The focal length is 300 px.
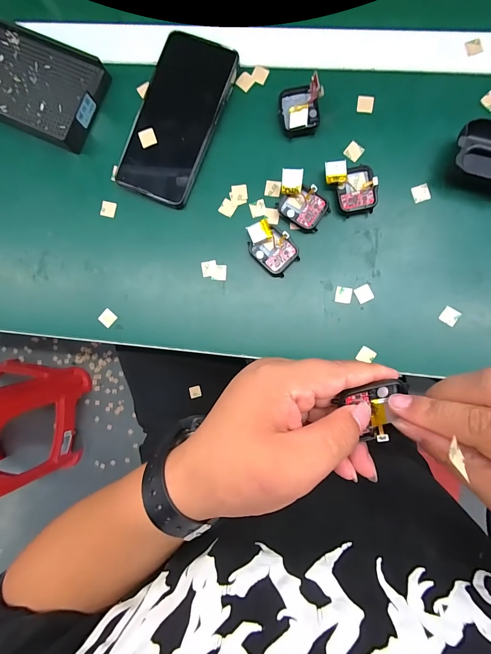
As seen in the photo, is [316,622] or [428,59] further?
[428,59]

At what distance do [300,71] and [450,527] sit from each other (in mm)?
450

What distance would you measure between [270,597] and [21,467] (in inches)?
50.00

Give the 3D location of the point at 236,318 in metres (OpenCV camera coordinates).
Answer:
(-0.009, -0.009, 0.308)

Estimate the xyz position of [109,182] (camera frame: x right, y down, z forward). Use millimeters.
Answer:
(-146, -155, 320)

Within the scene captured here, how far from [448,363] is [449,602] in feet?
0.62

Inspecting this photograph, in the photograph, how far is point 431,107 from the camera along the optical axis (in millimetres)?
292

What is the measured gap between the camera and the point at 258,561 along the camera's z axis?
0.20 meters

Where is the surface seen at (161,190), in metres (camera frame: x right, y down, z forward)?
(-0.085, -0.139, 0.302)

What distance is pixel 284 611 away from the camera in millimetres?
170

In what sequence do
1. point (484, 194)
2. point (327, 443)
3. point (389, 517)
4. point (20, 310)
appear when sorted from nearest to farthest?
point (327, 443), point (389, 517), point (484, 194), point (20, 310)

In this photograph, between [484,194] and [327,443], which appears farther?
[484,194]

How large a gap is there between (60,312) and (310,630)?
33.5 cm

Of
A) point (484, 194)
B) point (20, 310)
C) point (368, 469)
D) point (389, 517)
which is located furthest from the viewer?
point (20, 310)

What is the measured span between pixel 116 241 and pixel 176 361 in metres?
0.16

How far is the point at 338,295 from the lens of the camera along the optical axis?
0.30 m

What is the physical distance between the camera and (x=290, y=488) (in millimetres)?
150

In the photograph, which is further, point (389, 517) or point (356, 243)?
point (356, 243)

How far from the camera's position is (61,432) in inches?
36.60

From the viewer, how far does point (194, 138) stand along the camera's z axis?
0.986 feet

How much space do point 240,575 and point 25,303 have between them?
32.5cm

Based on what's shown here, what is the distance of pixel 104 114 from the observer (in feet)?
1.06

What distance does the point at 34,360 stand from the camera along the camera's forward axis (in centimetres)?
108.0
